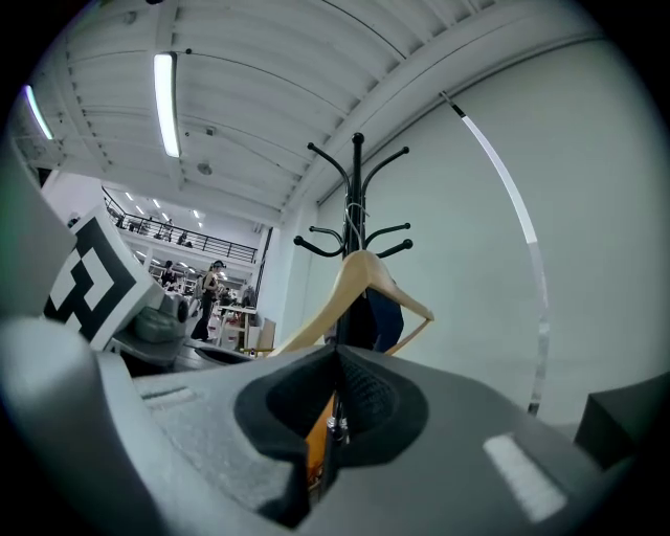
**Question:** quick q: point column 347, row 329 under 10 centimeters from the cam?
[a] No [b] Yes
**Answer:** [a]

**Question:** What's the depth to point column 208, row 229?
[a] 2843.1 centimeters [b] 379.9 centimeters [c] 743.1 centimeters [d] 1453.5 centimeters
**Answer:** [b]

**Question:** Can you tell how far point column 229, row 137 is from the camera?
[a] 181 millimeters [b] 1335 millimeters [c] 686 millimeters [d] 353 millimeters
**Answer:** [b]

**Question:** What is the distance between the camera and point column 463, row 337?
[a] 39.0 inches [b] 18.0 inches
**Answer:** [b]

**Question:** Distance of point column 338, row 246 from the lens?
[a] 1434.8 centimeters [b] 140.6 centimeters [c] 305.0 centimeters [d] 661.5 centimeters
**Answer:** [b]

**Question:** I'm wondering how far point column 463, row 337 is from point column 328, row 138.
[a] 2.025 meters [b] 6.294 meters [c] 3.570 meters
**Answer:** [a]

